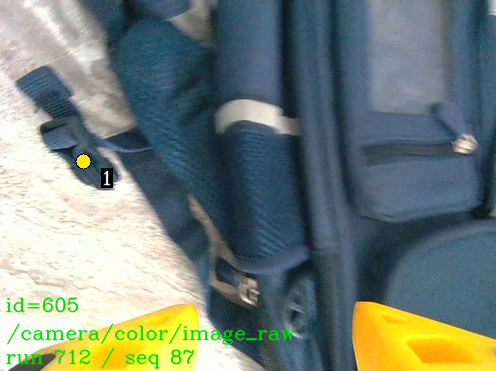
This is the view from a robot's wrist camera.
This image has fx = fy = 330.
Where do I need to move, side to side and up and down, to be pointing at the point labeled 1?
Shift 88 mm left and 23 mm up.
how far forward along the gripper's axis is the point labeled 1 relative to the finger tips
Around 72 mm forward.
